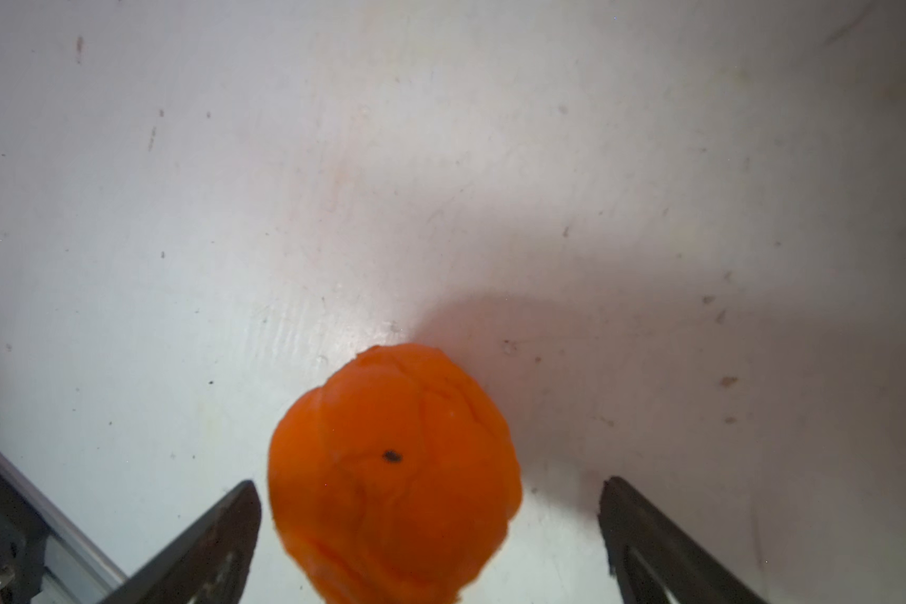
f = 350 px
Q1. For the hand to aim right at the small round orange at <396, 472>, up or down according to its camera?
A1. Head up to aim at the small round orange at <396, 472>.

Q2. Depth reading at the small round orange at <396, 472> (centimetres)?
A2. Depth: 7.2 cm.

